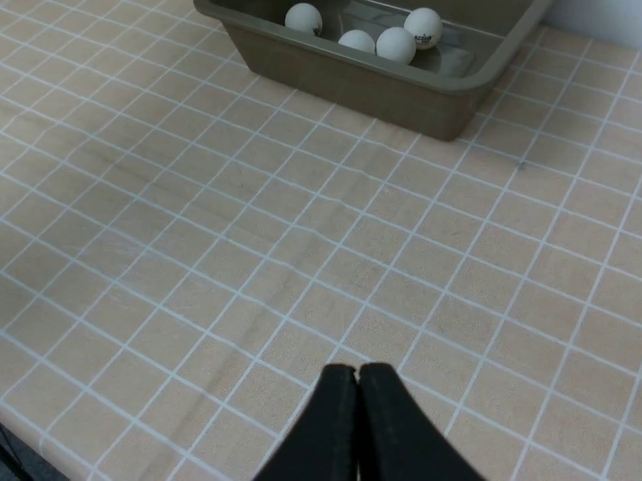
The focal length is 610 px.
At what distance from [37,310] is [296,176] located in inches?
9.55

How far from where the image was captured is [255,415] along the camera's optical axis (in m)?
0.421

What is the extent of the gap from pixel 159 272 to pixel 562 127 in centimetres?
38.2

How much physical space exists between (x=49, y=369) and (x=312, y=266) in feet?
0.698

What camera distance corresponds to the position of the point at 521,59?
2.040ft

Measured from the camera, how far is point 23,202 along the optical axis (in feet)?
1.863

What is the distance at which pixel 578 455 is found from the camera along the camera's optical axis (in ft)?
1.252

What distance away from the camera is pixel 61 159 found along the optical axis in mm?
599

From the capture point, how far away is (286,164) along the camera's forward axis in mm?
565

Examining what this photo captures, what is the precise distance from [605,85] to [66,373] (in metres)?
0.543

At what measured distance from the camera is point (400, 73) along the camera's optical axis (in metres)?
0.492

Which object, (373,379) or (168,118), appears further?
(168,118)

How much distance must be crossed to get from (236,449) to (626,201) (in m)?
0.367

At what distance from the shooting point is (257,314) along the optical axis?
470 mm

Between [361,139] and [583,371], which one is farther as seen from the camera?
[361,139]

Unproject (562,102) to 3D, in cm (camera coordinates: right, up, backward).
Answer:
(23.0, 13.2, -57.7)

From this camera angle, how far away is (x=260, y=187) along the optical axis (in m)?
0.551

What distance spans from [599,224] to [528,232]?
0.187 feet

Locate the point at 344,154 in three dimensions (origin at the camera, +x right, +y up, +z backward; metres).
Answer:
(0.022, 0.080, -0.565)

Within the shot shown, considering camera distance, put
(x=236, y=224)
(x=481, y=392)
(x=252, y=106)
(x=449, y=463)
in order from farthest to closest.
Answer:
(x=252, y=106), (x=236, y=224), (x=481, y=392), (x=449, y=463)

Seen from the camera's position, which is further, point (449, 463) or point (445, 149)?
point (445, 149)

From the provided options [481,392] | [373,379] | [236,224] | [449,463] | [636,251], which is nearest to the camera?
[449,463]

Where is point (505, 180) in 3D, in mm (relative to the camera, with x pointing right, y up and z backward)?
(161, 52, -527)
